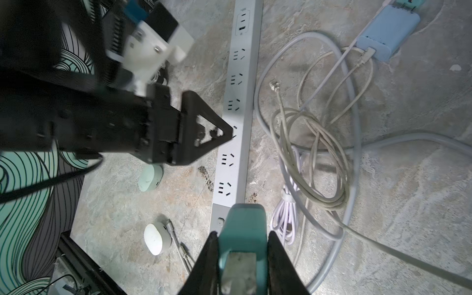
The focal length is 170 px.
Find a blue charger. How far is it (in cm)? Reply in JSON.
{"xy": [395, 22], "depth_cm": 19.9}
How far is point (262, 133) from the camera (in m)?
0.277
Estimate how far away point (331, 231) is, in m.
0.214
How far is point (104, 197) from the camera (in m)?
0.458
